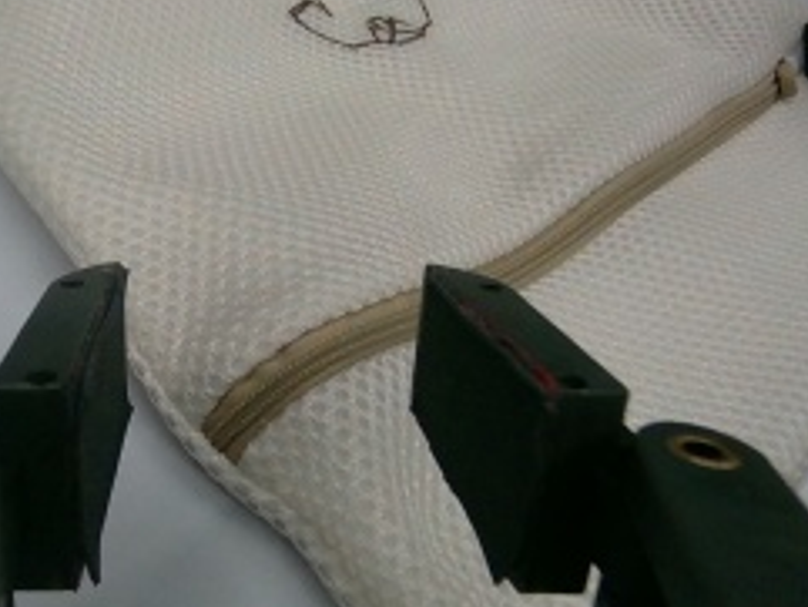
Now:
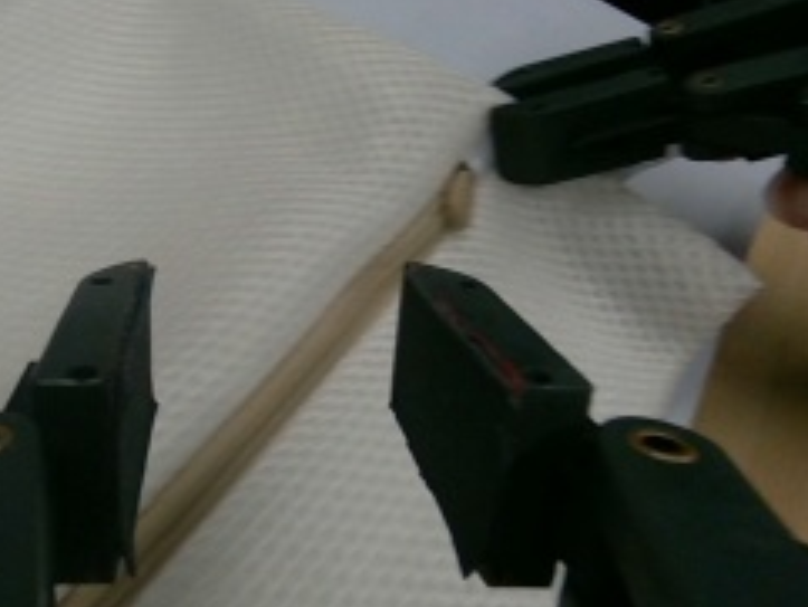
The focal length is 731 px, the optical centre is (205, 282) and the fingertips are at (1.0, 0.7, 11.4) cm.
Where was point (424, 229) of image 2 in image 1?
[762, 91]
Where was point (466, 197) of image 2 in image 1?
[791, 77]
